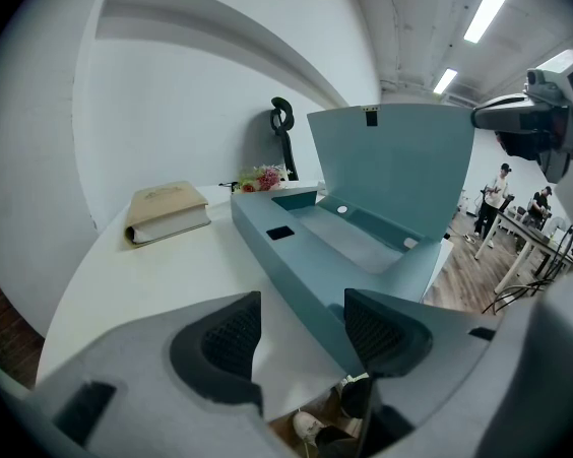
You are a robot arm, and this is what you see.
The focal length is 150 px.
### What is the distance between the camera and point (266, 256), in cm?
18.3cm, roughly.

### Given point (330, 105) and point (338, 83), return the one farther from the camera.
Point (330, 105), I'd say.

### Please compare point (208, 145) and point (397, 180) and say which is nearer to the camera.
Point (397, 180), I think.

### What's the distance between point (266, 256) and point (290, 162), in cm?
Roughly 63.4cm in a straight line.

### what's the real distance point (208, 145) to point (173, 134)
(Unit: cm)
Best guess: 17.8cm.

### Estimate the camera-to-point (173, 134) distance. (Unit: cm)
That's 48.6cm.

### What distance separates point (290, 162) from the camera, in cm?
I'd estimate 70.6cm.

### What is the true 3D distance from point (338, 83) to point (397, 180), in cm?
Straight line: 158.4cm.

